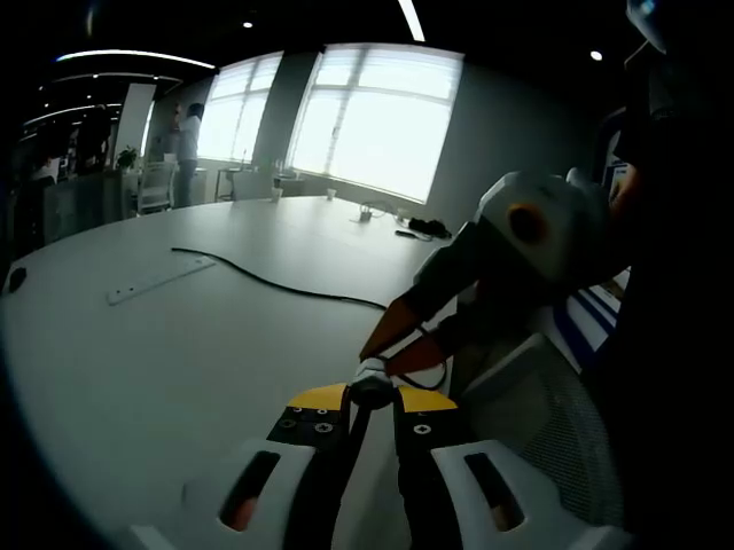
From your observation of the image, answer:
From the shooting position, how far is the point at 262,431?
0.211 metres

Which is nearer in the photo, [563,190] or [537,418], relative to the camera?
[563,190]

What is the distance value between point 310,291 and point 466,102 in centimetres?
238.7

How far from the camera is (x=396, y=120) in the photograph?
84.94 inches

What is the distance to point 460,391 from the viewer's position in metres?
0.338

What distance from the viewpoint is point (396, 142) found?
2237 mm

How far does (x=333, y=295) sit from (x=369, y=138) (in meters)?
2.361

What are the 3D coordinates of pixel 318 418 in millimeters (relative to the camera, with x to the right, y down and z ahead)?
(-20, 53, 78)

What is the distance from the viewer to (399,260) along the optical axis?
2.909ft

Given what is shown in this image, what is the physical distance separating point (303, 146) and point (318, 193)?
68.8 centimetres

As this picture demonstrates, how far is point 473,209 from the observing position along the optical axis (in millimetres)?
2098

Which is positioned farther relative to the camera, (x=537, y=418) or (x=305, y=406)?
(x=537, y=418)

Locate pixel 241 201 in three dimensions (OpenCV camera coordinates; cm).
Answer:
(-74.9, -43.9, 121.3)

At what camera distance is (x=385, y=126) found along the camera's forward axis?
2218 millimetres

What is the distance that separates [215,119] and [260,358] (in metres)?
4.722

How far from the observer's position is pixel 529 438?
0.188 m

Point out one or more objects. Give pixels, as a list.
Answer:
- cable gland (369,383)
